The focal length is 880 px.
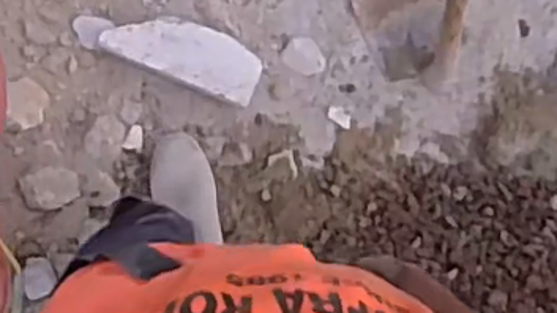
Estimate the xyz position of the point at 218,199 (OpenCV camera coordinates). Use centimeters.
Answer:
(-10.0, 7.3, 146.8)

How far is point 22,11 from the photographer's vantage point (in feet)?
4.61

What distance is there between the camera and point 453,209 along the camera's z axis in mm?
1549

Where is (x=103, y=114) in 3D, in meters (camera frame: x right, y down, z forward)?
(-0.285, -0.067, 1.444)

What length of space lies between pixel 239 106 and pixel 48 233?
0.39 metres

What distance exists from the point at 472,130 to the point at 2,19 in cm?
81.5

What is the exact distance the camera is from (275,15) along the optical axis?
1537 mm

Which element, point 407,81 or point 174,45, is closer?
point 174,45

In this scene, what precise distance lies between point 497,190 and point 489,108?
147 millimetres

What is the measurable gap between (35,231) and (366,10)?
2.206ft

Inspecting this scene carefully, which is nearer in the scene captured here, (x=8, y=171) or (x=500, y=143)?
(x=8, y=171)

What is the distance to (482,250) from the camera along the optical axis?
150.0cm

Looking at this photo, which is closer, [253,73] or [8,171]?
[8,171]

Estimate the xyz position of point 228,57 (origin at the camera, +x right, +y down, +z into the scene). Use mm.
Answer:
(-83, -159, 1461)

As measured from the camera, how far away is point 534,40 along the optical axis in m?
1.60

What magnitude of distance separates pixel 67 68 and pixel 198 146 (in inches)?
9.57

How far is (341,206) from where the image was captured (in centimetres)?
150.9

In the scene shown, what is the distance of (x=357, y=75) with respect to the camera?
156.4 cm

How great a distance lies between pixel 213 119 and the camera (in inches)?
59.48

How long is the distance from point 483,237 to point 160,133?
578 mm

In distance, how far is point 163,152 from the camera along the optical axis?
57.74 inches
